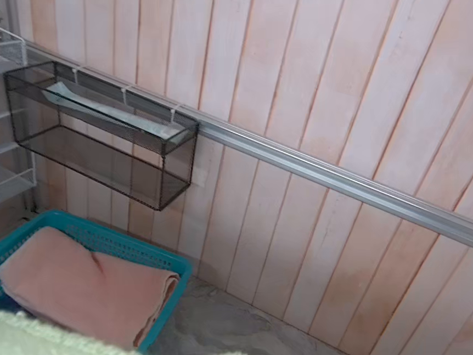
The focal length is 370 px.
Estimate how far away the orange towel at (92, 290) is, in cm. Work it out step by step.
Physical size: about 30.1 cm
Endpoints: (7, 259), (158, 314)
Size in the image = sqrt((158 - 7)^2 + (314 - 259)^2) = 161 px
Distance = focal length * physical size / size in the image = 370 * 30.1 / 161 = 69.2 cm
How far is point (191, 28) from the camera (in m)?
0.65
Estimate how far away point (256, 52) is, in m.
0.63
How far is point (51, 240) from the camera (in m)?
0.75
